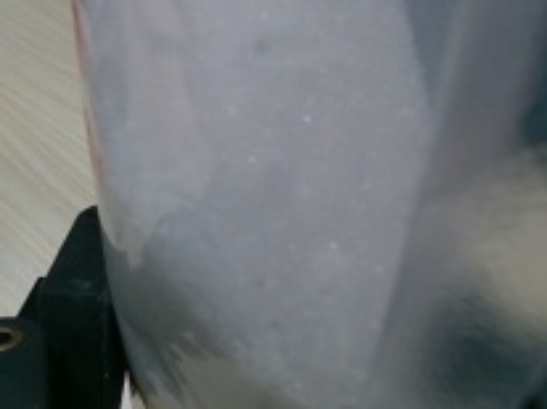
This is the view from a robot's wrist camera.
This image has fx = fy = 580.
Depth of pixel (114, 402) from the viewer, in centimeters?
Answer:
7.6 cm, roughly.
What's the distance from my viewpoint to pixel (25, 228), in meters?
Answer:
0.289 m from the camera.
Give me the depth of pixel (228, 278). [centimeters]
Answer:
The depth is 6.2 cm.
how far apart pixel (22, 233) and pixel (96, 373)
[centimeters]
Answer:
23.9 cm
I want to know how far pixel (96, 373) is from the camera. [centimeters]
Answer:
I'd say 7.3 cm.
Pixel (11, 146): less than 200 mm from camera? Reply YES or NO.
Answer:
NO
